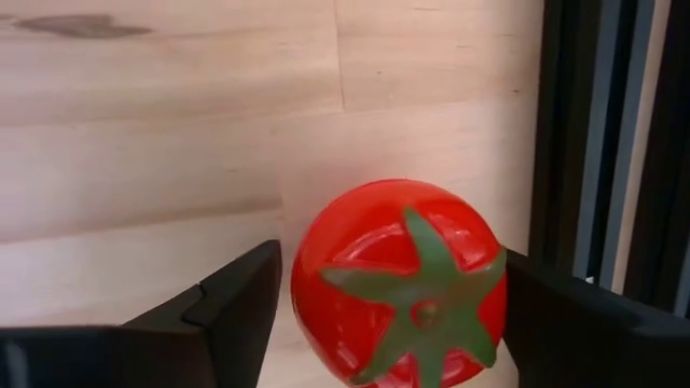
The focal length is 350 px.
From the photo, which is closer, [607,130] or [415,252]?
[415,252]

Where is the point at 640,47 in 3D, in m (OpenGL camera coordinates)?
(0.094, 0.047, -0.108)

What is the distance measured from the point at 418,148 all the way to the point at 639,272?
10.8 centimetres

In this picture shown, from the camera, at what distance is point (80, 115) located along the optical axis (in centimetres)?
9.2

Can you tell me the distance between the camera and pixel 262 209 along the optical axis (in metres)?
0.111

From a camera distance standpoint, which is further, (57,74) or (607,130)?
(607,130)

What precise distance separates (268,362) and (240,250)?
44mm

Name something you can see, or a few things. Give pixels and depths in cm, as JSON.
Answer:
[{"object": "tomato", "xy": [398, 282], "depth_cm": 7.5}]

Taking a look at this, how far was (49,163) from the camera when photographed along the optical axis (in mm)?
93

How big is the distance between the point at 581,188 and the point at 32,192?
6.48 inches

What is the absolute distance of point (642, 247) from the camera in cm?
14.0

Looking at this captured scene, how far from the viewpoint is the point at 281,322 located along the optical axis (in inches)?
4.82

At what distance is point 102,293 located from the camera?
105 millimetres

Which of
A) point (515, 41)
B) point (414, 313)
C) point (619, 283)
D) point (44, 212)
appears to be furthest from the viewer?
point (619, 283)

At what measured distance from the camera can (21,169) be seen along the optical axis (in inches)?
3.61

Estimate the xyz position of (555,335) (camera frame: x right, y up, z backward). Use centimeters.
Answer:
(4.6, -3.0, -7.4)

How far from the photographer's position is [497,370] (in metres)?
0.155
